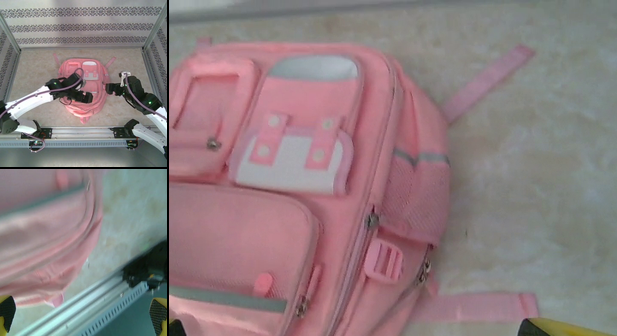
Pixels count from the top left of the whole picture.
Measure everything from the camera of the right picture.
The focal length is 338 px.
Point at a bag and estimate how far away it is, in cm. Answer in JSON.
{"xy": [247, 222], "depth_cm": 29.9}
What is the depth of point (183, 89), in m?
0.399
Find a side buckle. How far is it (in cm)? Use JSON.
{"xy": [382, 262], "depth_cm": 28.6}
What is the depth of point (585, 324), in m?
0.301
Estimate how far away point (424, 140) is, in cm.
34.0
